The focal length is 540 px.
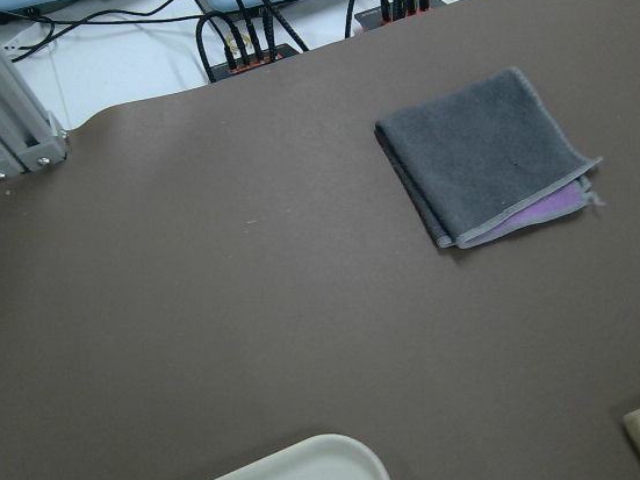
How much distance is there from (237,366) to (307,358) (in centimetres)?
4.5

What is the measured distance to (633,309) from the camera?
35.6 centimetres

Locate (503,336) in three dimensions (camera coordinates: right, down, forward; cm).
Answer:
(12.0, 6.3, 35.0)

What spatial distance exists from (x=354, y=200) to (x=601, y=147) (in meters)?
0.195

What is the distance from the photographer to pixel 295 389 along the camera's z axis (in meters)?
0.337

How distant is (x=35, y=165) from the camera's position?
408mm

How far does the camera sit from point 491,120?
0.414 m

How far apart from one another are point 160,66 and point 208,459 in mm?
440

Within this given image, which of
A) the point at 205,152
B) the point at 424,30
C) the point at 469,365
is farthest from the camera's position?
the point at 424,30

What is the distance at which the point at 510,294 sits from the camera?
0.363m

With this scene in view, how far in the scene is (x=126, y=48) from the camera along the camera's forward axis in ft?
2.007

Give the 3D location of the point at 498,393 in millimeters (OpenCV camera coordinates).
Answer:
(111, 96, 334)

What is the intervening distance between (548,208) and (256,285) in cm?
21.4

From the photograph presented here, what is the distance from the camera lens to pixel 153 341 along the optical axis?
13.92 inches

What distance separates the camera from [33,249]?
0.385m

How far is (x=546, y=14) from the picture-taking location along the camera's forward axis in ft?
1.566

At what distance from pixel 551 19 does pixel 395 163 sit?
0.211 m

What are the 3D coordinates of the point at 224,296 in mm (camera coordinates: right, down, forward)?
(-65, 39, 366)

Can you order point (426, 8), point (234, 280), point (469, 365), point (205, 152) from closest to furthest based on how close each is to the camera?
1. point (469, 365)
2. point (234, 280)
3. point (205, 152)
4. point (426, 8)

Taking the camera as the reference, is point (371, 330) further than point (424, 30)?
No

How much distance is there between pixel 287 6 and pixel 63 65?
0.864 ft

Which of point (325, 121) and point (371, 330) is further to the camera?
point (325, 121)

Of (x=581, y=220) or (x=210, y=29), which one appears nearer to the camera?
(x=581, y=220)
